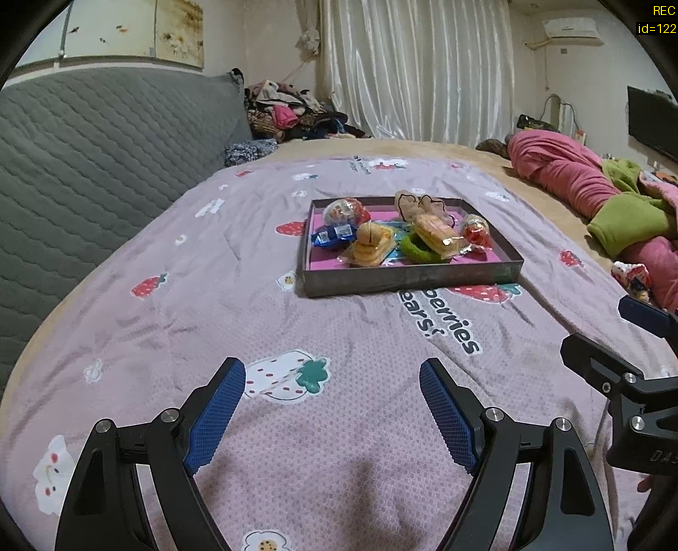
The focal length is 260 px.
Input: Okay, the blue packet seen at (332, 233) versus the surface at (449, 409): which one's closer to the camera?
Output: Comparing the blue packet seen at (332, 233) and the surface at (449, 409), the smaller distance from the camera belongs to the surface at (449, 409).
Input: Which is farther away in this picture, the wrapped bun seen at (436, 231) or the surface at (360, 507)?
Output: In this photo, of the wrapped bun seen at (436, 231) and the surface at (360, 507), the more distant one is the wrapped bun seen at (436, 231).
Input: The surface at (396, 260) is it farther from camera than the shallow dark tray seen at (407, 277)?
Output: Yes
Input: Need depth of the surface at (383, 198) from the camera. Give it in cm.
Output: From the viewpoint of this photo, the surface at (383, 198) is 47.4 cm away.
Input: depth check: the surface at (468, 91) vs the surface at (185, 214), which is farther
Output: Comparing the surface at (185, 214) and the surface at (468, 91), the more distant object is the surface at (468, 91).
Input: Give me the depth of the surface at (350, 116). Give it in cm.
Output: The camera's distance to the surface at (350, 116) comes out to 211.1 cm.
